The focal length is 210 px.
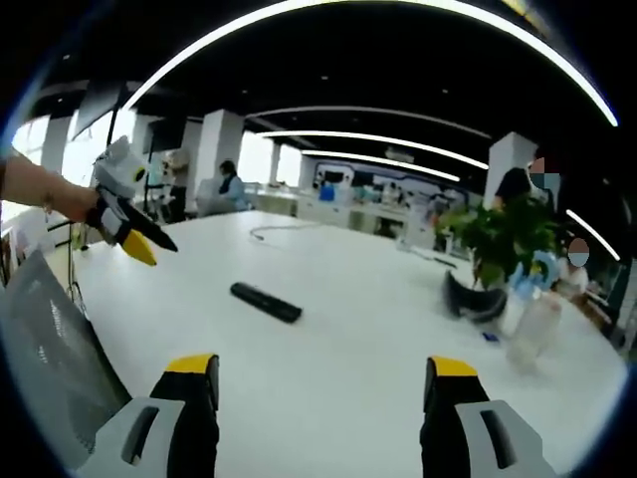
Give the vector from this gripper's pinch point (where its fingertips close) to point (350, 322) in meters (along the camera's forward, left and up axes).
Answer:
(0.225, -0.043, -0.059)

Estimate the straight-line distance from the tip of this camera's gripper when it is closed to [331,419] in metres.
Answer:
0.124

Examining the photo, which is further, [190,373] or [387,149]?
[387,149]

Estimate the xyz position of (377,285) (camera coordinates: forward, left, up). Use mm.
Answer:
(512, -146, -73)

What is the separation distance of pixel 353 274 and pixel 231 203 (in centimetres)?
216.9

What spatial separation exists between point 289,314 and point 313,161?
4967 millimetres

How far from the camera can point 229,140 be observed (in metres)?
3.147

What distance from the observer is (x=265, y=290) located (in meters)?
0.410

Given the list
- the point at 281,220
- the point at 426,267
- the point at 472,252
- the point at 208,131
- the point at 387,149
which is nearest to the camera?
the point at 472,252

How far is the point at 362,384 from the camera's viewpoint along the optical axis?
22.4cm

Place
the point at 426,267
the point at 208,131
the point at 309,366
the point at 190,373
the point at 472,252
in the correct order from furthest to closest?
1. the point at 208,131
2. the point at 426,267
3. the point at 472,252
4. the point at 309,366
5. the point at 190,373

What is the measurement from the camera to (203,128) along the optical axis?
9.718 ft

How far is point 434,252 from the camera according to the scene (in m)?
0.968

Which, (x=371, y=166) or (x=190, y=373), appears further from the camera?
(x=371, y=166)

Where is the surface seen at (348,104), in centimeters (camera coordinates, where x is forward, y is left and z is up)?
(262.3, -45.5, 236.3)

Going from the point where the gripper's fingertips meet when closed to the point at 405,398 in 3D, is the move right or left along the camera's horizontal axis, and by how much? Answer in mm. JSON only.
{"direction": "right", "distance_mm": 95}

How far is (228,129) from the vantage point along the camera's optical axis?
3.034 m

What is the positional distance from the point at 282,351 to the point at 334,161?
5004 mm

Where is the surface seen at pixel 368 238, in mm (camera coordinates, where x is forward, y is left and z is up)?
(1021, -243, 88)

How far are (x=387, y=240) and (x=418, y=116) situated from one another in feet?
8.965

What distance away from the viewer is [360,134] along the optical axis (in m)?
3.885

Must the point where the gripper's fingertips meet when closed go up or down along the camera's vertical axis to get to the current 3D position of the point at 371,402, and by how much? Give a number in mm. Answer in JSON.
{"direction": "down", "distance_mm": 114}

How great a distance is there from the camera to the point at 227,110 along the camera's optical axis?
2.826 m

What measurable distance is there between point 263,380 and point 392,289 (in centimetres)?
38.9

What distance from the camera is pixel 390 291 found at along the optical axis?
1.613 ft

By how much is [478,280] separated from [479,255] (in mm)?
65

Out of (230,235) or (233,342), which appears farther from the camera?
(230,235)
